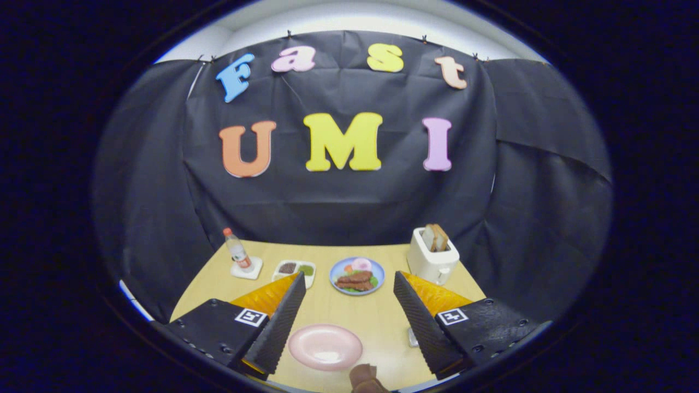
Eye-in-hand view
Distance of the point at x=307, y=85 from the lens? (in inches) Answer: 25.4 in
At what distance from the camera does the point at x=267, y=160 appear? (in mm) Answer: 762 mm
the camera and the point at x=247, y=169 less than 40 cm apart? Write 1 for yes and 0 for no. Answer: 0
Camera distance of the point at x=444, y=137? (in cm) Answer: 78.0 cm
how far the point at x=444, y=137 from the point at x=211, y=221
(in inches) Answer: 57.7 in
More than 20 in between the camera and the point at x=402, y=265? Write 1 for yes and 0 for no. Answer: 1
